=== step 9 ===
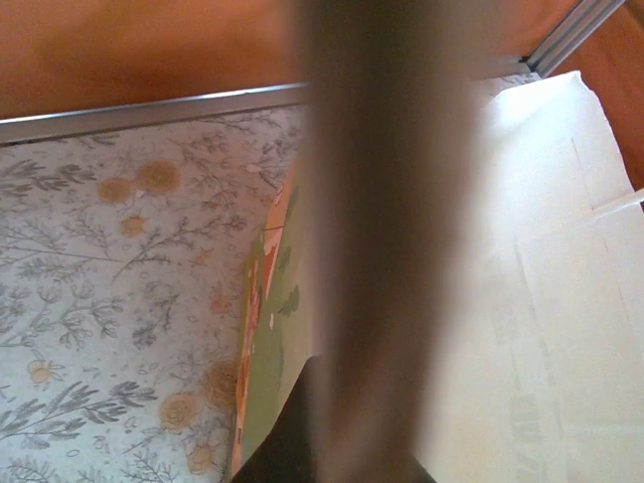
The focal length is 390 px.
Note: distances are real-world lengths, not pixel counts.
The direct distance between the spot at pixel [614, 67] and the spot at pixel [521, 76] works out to 12.7 cm.
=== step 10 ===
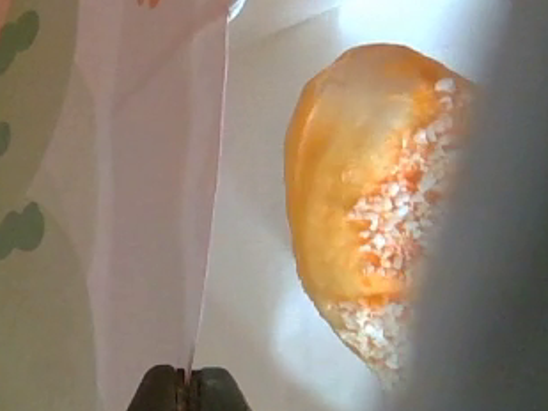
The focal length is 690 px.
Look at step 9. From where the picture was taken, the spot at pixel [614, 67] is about 58.5 cm away.
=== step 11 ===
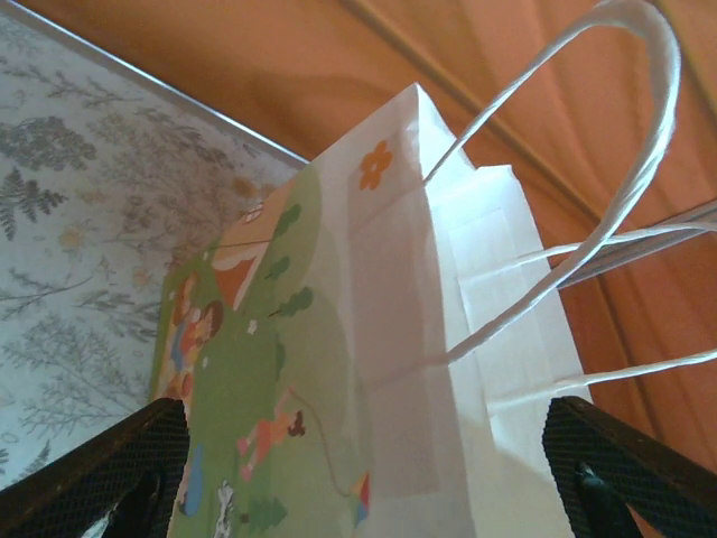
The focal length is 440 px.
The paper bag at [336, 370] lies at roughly 19.2 cm from the camera.
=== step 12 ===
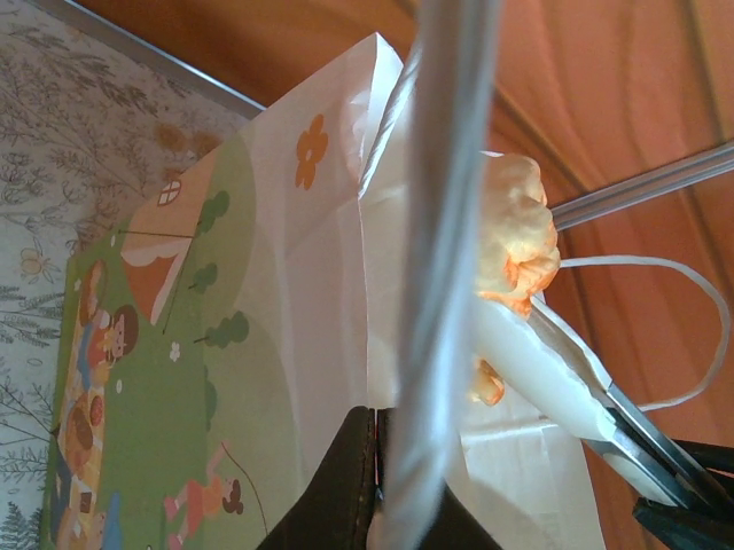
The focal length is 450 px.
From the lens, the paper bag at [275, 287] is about 15.9 cm away.
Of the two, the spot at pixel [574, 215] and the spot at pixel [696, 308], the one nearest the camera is the spot at pixel [696, 308].
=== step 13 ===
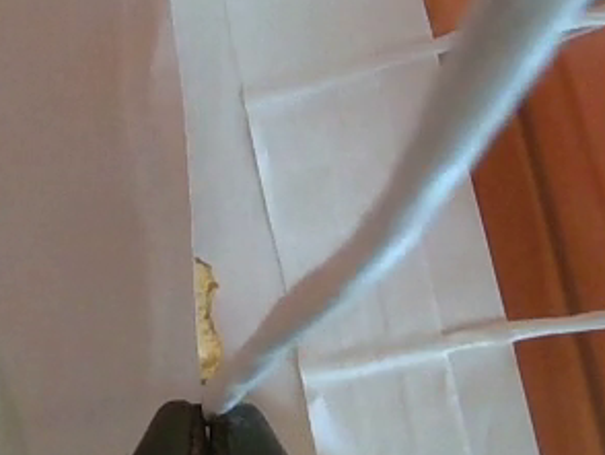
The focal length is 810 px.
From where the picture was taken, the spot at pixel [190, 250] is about 10.3 cm away.
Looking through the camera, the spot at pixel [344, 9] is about 21.8 cm away.
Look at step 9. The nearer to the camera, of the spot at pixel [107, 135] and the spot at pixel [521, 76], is the spot at pixel [107, 135].
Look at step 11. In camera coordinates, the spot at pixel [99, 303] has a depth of 32.7 cm.
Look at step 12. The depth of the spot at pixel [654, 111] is 60.9 cm.
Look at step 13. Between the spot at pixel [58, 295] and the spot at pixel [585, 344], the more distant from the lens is the spot at pixel [585, 344].
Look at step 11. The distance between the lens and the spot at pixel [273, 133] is 55.8 cm.
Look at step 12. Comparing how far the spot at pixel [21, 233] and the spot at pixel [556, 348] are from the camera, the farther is the spot at pixel [21, 233].
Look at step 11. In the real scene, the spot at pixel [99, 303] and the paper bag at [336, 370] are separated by 23.1 cm, point to point.
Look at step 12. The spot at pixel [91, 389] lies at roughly 24.1 cm from the camera.
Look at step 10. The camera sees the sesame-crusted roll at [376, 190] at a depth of 13.4 cm.
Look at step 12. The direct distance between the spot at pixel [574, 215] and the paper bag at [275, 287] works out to 79.3 cm.
